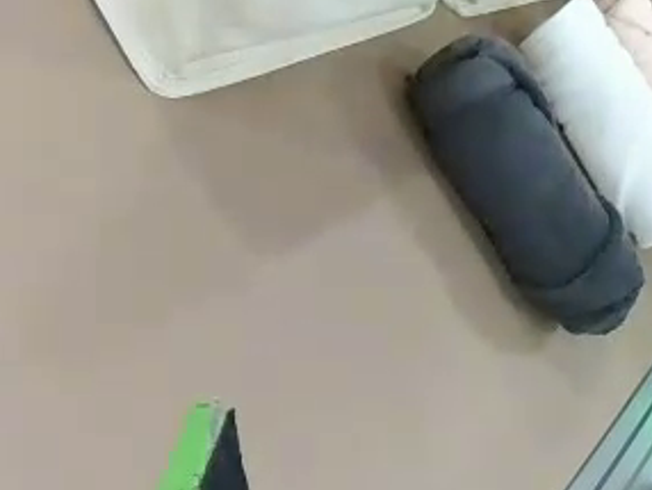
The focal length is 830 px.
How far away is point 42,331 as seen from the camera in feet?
1.089

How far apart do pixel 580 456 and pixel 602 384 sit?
7.1cm

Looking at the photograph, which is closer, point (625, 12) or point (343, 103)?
point (343, 103)

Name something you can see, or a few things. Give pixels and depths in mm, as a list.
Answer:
- grey towel (527, 181): 495 mm

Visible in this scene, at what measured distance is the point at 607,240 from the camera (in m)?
0.494

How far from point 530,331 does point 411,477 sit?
0.513ft

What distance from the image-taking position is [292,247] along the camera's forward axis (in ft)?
1.429

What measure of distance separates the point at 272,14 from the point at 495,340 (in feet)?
0.806

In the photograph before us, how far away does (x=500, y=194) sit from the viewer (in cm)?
50.3

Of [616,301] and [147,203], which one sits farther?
[616,301]

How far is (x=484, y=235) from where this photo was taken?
54.2 cm

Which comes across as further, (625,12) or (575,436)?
(625,12)

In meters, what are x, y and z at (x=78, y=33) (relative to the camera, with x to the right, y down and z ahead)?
(-0.128, -0.104, 0.399)

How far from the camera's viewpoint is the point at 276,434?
383 millimetres

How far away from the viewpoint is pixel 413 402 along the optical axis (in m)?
0.444

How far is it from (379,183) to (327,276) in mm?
83

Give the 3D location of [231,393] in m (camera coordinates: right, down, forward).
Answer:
(-0.045, 0.068, 0.378)

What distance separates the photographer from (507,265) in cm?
53.0
